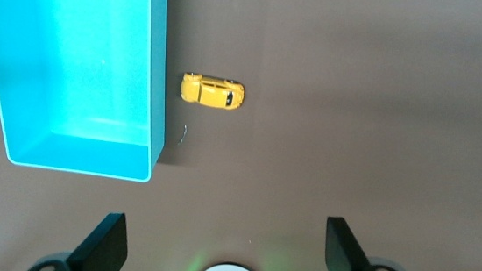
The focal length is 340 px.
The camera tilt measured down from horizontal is 64°.
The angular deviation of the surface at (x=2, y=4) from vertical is 1°.
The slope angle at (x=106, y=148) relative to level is 87°.
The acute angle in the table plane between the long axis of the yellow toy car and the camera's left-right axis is 10°.
